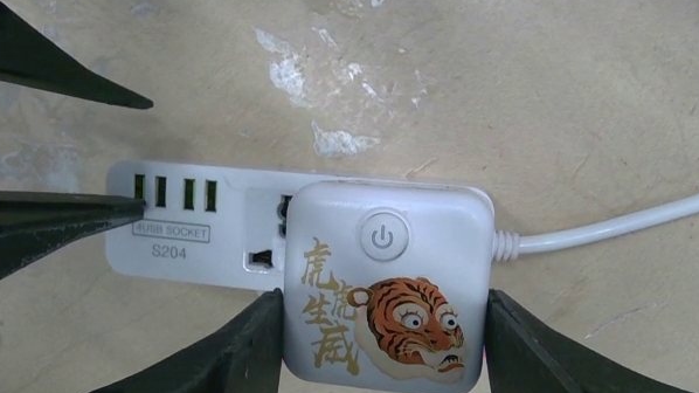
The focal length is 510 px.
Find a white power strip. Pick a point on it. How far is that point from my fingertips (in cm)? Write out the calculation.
Where the fingertips would meet: at (386, 308), depth ≈ 14.8 cm
White power strip: at (206, 240), depth ≈ 20.5 cm
Forward = object depth - fingertip depth = 20.5 - 14.8 = 5.7 cm
Right of the fingertips ≈ -7.3 cm
Down from the fingertips ≈ -1.7 cm
Total distance = √(forward² + right² + down²) = √(5.7² + (-7.3)² + (-1.7)²) = 9.4 cm
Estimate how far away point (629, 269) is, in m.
0.216
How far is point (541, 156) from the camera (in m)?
0.216
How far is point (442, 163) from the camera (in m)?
0.221
